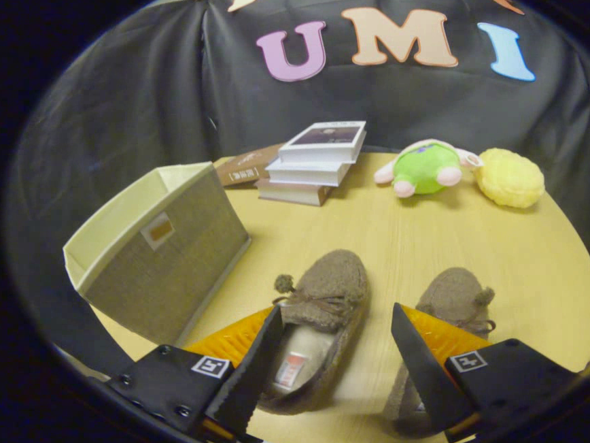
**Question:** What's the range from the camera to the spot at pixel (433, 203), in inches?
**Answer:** 14.6 inches

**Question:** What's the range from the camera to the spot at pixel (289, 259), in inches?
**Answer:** 13.8 inches

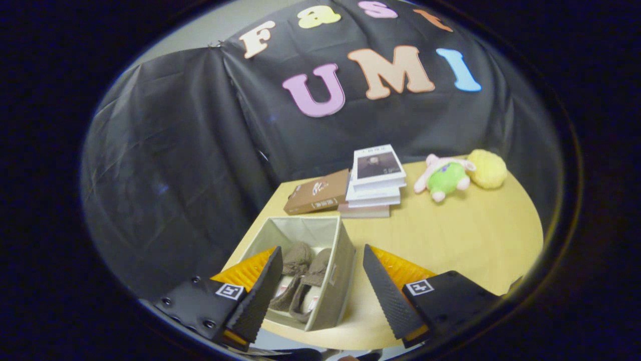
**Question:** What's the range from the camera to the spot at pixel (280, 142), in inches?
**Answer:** 38.4 inches

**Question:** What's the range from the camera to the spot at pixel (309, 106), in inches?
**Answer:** 31.2 inches

